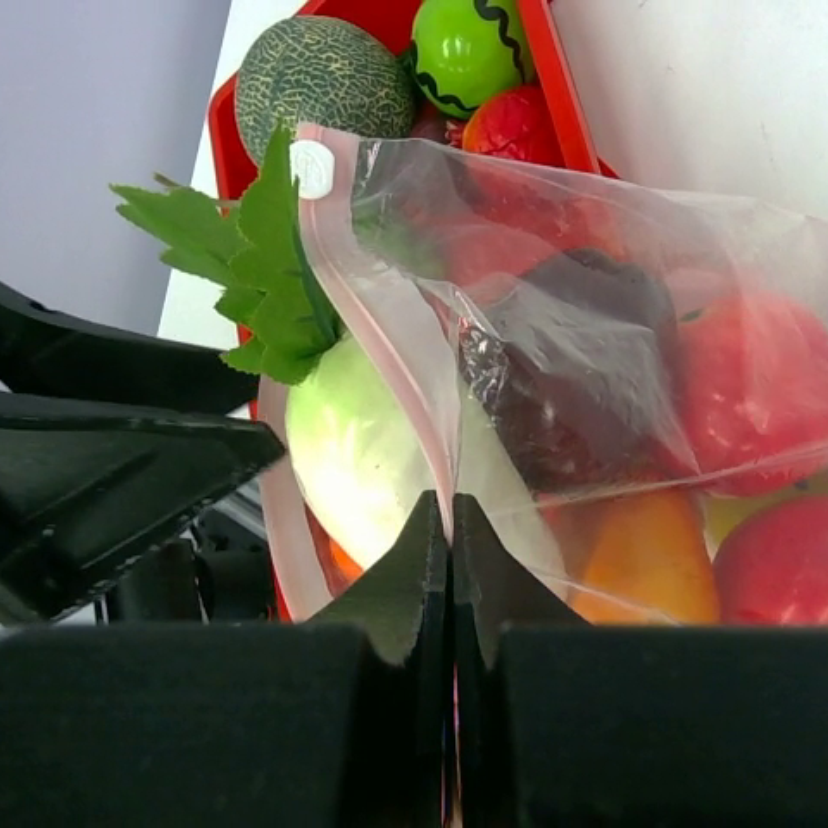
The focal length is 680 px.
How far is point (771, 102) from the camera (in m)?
0.362
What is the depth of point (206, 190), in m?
0.682
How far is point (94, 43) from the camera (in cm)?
63.8
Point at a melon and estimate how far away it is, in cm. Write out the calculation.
Position in the image: (318, 69)
Edges: (235, 96), (403, 67)
Size in pixels = sqrt((403 - 235)^2 + (96 - 67)^2) = 170 px
Real size: about 11.0 cm
Distance from the camera = focal length * real size / size in pixels = 680 * 11.0 / 170 = 44.0 cm
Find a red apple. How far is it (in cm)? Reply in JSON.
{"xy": [827, 559], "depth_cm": 23.3}
